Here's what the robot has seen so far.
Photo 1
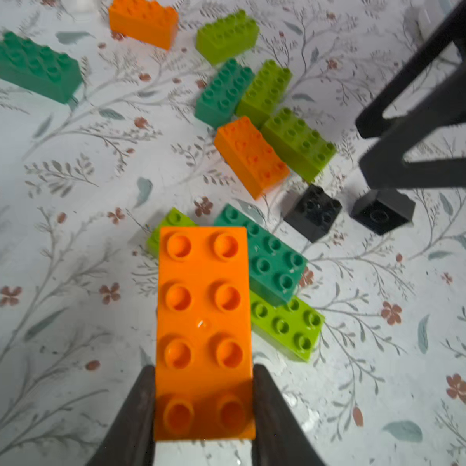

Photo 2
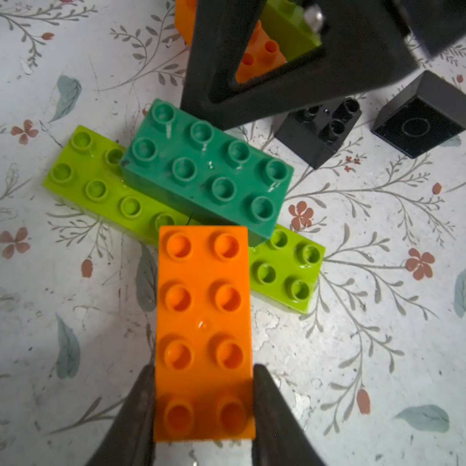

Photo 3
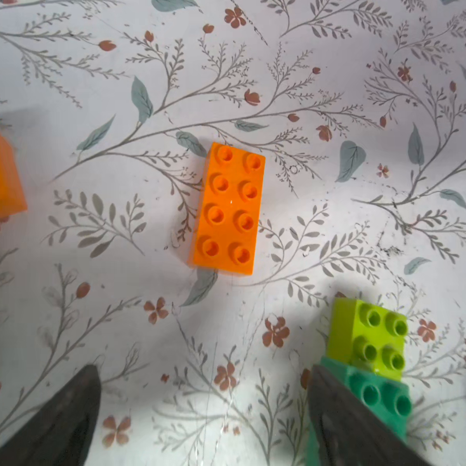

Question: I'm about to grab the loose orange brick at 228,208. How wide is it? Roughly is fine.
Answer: 3 cm

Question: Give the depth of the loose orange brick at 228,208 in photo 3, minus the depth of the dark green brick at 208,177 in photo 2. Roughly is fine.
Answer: 4 cm

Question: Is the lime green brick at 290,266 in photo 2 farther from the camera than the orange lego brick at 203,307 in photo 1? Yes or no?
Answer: yes

